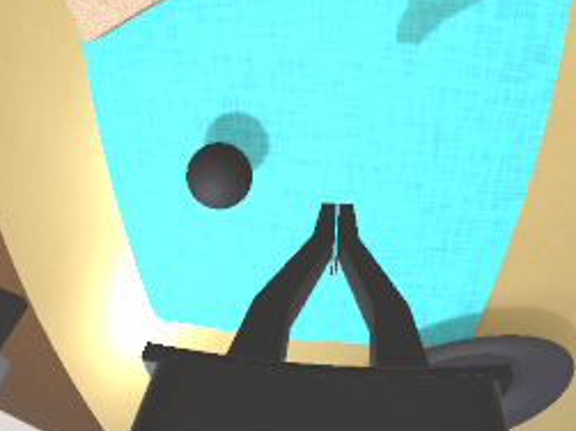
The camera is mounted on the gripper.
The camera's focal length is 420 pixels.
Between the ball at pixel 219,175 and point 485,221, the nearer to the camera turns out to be the ball at pixel 219,175.
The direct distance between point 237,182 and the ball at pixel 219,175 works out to 1 centimetre.
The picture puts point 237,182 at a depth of 23 centimetres.
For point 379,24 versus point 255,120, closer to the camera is point 379,24.
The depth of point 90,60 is 23 centimetres.
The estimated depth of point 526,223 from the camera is 26 centimetres.
